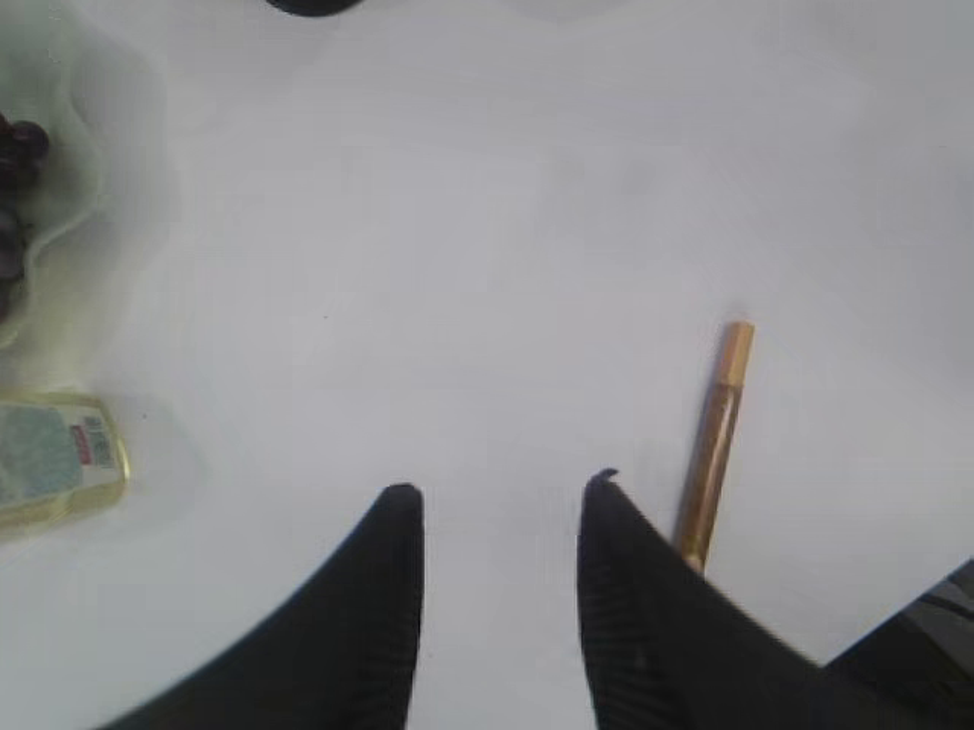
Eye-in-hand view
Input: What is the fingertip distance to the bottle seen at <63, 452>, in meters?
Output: 0.264
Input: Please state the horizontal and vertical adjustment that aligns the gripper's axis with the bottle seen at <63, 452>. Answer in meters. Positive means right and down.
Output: [-0.180, 0.083]
